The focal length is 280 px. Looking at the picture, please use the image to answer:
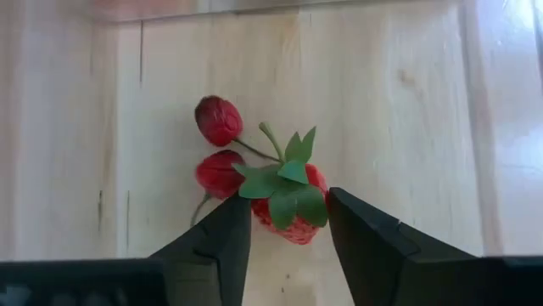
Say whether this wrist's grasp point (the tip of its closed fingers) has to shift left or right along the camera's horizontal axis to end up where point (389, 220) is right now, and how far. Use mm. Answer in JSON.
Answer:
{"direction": "right", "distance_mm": 23}

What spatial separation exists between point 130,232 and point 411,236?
0.115m

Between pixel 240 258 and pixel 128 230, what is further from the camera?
pixel 128 230

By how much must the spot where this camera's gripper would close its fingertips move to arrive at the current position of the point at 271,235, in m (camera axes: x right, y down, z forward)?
(-0.010, 0.020, 0.020)

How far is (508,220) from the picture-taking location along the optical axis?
0.138 metres

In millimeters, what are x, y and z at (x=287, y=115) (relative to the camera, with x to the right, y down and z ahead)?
(8, -18, 135)

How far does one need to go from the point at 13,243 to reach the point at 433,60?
8.60 inches

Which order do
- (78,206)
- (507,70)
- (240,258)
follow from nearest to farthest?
(240,258)
(78,206)
(507,70)

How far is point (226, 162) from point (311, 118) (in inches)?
1.89

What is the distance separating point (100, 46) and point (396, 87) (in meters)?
0.147

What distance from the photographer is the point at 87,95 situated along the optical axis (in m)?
0.129

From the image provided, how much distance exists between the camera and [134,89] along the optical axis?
0.429 ft

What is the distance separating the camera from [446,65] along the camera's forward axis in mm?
143

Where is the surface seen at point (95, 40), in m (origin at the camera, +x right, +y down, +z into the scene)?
(-0.084, -0.053, 0.132)

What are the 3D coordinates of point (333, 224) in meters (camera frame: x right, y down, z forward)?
(0.023, 0.026, 0.098)

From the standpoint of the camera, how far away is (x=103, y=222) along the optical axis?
0.125 metres

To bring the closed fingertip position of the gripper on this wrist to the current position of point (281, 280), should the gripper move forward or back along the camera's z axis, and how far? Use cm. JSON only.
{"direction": "forward", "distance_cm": 1.9}

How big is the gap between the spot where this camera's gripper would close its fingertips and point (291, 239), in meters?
0.019

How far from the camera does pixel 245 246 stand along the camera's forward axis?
0.285 ft

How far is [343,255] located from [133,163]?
3.90 inches

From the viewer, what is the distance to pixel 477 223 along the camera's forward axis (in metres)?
0.137

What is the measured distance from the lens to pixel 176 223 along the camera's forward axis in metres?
0.127

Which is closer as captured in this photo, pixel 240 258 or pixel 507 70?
pixel 240 258

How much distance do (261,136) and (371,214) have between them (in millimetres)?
68

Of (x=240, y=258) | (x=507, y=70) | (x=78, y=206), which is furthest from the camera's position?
(x=507, y=70)

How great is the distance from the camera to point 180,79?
0.133m

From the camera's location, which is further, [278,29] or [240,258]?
[278,29]
